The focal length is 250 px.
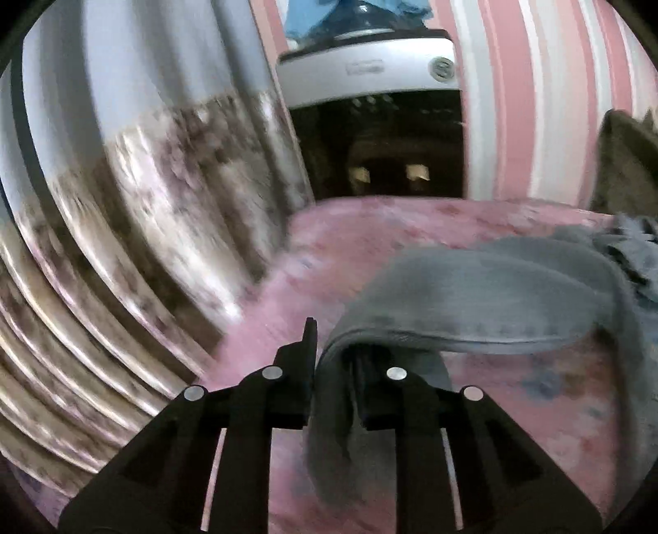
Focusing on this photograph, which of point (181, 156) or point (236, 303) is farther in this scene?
point (236, 303)

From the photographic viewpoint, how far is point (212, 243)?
0.393 meters

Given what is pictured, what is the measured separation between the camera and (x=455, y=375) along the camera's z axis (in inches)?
6.44

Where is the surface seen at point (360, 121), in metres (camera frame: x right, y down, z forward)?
(0.063, -0.279, 0.442)

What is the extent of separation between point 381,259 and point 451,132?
1.087 ft

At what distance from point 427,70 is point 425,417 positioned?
497mm

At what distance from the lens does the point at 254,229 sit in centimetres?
55.1

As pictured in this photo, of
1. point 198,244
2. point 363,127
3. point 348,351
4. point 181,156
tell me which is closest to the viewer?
point 348,351

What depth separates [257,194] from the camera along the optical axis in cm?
54.2

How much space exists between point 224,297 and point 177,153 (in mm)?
266

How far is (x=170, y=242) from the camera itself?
0.352m

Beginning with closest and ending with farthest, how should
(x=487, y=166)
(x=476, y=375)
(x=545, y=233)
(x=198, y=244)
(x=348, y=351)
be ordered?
(x=348, y=351), (x=476, y=375), (x=545, y=233), (x=198, y=244), (x=487, y=166)

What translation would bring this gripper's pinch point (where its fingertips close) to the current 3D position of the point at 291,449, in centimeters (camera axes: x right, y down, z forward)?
(-2.6, 9.8, 1.5)

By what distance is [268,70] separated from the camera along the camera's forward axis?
0.634 meters

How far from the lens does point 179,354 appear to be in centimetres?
36.3

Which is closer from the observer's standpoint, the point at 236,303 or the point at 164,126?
the point at 164,126

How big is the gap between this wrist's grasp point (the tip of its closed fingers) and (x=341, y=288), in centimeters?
13.6

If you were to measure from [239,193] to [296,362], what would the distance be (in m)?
0.487

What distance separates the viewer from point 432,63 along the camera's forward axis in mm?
318

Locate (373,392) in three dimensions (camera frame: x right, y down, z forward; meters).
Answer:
(0.014, 0.041, 0.072)

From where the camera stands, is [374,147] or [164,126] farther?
[374,147]

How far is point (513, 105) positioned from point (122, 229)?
100.8cm

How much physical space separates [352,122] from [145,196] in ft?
1.302

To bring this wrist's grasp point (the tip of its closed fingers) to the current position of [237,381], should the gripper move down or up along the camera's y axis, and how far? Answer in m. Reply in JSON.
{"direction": "down", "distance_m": 0.070}

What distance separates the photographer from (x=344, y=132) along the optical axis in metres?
0.468

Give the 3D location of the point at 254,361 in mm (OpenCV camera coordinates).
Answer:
(-68, 90, 214)

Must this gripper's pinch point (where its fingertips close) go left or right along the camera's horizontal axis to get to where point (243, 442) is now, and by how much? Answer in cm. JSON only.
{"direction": "left", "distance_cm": 2.1}
